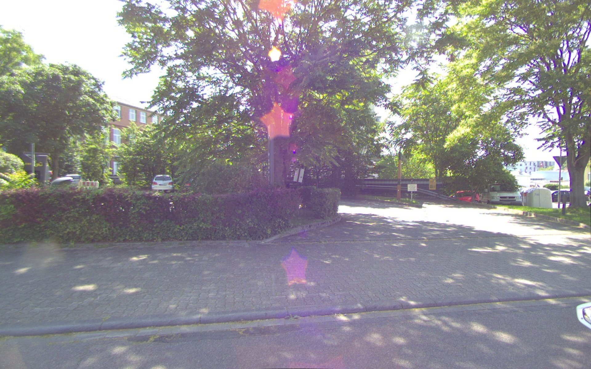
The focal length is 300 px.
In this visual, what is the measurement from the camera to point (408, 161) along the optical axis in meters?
31.1

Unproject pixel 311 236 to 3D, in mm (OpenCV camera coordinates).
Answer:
(323, 1179, 7393)

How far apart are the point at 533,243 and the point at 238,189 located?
291 inches

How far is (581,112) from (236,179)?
673 inches

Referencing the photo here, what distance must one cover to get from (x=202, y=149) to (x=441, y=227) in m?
8.98

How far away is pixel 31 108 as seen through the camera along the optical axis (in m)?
17.5

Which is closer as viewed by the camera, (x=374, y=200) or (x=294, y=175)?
(x=294, y=175)

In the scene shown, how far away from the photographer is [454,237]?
795 cm

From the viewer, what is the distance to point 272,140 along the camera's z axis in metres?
10.4

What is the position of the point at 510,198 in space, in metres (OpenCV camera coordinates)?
(13.99, 0.76, 19.93)

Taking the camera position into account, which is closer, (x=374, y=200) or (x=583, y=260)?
(x=583, y=260)

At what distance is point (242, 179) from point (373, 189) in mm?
22051

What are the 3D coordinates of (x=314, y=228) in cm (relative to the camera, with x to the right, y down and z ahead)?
(48, 112, 857)

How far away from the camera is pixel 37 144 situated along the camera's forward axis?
695 inches

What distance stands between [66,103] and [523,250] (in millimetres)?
24594

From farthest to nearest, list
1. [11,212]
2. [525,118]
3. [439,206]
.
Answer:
[439,206]
[525,118]
[11,212]

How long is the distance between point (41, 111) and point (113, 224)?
58.9 feet

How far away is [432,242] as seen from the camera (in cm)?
737

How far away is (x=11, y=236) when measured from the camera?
5.89m

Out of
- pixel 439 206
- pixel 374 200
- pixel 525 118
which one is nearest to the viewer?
pixel 525 118

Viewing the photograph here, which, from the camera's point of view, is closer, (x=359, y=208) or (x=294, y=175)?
(x=294, y=175)

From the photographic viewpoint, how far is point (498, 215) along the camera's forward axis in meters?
12.9

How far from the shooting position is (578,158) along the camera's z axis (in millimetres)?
13482
